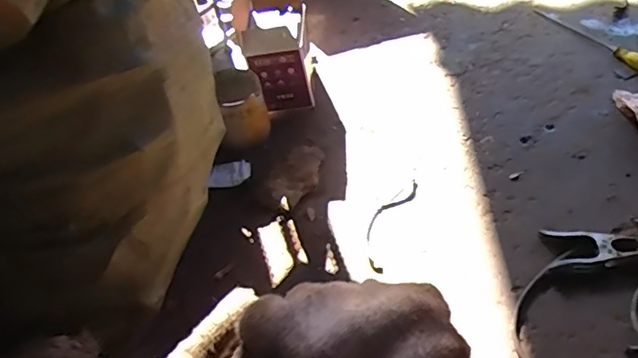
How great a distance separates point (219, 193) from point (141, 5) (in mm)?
458

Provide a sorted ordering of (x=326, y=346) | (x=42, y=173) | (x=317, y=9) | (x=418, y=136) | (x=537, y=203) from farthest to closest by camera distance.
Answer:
(x=317, y=9) > (x=418, y=136) > (x=537, y=203) > (x=42, y=173) > (x=326, y=346)

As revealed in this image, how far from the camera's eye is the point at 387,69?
4.570ft

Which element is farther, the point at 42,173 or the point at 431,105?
the point at 431,105

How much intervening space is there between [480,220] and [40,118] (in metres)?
0.743

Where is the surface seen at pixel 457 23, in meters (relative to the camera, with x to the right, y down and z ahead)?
(0.395, -0.442, 1.457)

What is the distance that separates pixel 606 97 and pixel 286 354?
3.870ft

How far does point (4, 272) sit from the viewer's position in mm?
841

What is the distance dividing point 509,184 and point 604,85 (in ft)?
1.332

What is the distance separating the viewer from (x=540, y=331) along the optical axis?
0.827 meters

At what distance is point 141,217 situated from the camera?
875 mm

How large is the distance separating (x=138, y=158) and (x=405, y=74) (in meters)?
0.764

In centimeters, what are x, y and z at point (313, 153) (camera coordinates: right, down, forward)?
(-1.1, -5.7, 120.0)

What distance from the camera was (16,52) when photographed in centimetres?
71.0

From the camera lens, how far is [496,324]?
0.845 m

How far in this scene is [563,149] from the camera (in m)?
1.074

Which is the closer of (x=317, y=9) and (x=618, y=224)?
(x=618, y=224)

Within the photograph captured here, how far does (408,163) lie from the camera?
1135 millimetres

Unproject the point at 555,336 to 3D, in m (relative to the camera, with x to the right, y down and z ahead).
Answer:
(0.378, 0.251, 0.817)

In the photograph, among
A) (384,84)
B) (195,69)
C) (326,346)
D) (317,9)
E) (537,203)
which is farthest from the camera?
(317,9)

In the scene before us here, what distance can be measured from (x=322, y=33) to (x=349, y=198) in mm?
669

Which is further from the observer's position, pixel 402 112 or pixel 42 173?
pixel 402 112

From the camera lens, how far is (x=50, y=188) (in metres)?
0.802
